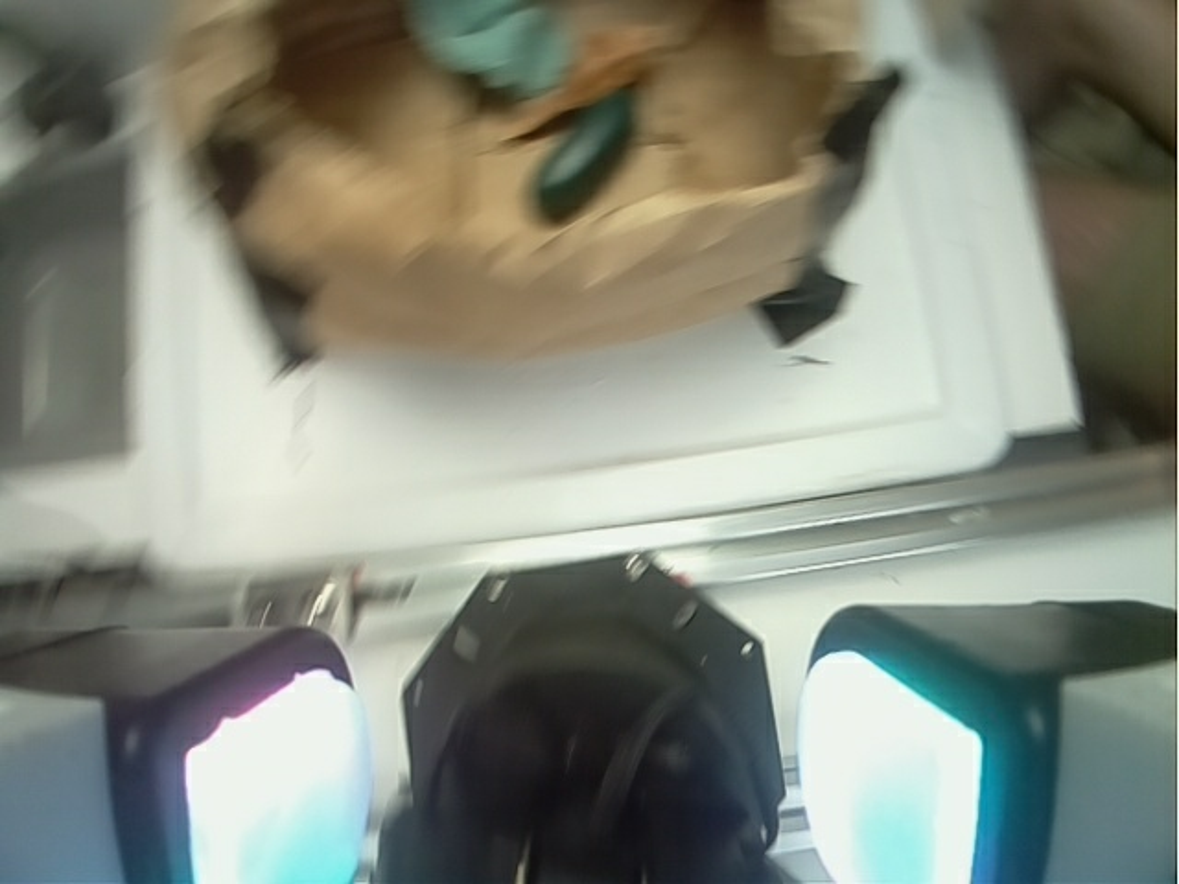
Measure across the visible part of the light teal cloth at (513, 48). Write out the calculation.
Actual span ~ 7.2 cm
Endpoints: (424, 48), (571, 48)
Span in the image = 571 - 424 = 147 px
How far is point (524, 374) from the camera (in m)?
0.27
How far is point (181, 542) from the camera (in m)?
0.27
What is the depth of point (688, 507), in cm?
26.4
